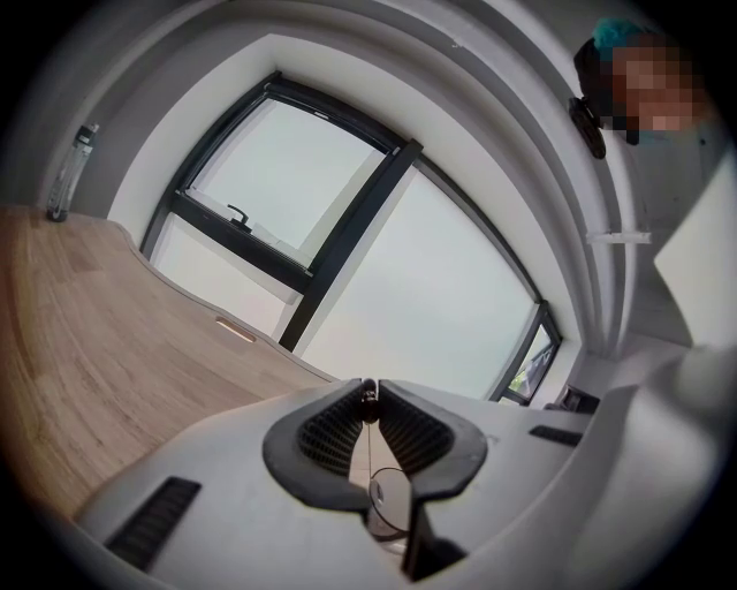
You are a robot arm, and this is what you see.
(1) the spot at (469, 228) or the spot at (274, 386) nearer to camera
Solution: the spot at (274, 386)
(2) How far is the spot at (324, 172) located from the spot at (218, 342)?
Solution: approximately 32.6 inches
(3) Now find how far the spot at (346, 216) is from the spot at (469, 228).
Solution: approximately 30.5 inches
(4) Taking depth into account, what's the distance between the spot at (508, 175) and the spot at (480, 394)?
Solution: approximately 61.5 inches
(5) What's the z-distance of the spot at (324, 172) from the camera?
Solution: approximately 28.7 inches
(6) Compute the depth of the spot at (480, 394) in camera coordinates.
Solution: approximately 47.3 inches
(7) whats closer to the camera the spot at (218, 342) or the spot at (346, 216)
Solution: the spot at (218, 342)
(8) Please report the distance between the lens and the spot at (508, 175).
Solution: approximately 23.2 inches
